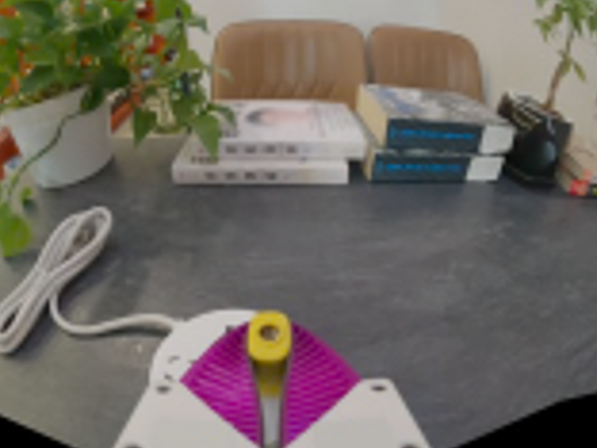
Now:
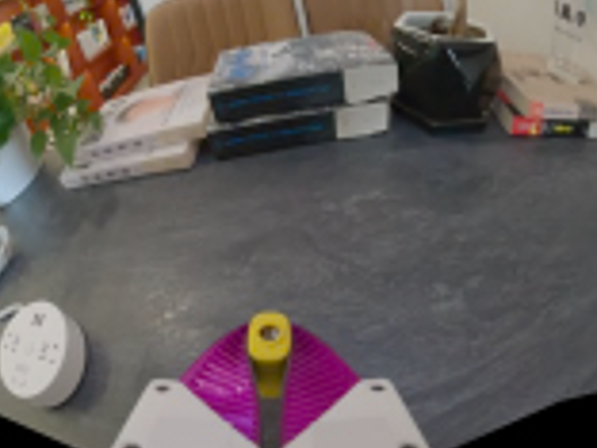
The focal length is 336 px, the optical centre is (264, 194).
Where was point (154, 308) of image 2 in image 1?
[379, 312]
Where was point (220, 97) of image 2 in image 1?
[396, 123]
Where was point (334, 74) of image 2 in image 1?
[479, 127]
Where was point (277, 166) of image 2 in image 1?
[429, 195]
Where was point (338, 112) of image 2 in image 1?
[473, 159]
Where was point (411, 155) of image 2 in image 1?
[518, 199]
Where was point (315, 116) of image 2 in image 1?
[458, 159]
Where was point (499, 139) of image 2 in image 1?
[562, 195]
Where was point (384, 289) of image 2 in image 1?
[540, 286]
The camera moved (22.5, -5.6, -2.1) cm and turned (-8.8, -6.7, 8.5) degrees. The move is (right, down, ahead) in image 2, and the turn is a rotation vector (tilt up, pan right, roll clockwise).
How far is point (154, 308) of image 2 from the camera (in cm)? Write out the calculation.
In image 1: (379, 312)
Lens distortion: too large to triangulate
Estimated depth ≈ 26.4 cm
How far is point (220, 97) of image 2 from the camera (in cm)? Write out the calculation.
In image 1: (396, 123)
Lens distortion: too large to triangulate
Estimated depth ≈ 34.5 cm
